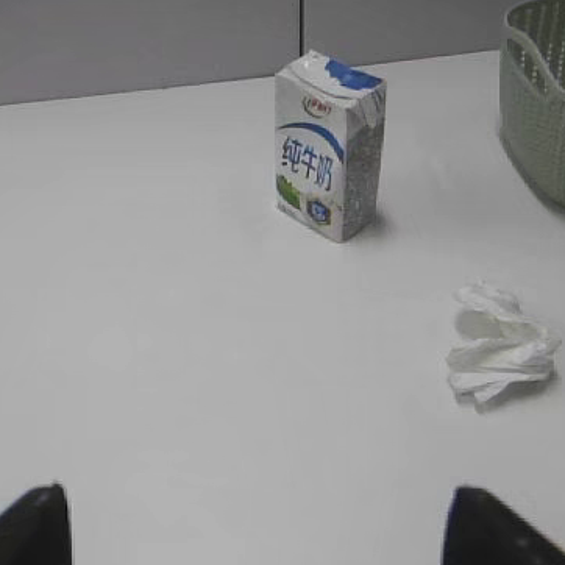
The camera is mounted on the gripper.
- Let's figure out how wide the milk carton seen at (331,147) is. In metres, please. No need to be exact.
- Probably around 0.07 metres.
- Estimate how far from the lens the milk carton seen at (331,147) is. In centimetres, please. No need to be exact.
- 46 centimetres, roughly.
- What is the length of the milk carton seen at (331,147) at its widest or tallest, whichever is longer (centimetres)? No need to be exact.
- I'd put the milk carton seen at (331,147) at 11 centimetres.
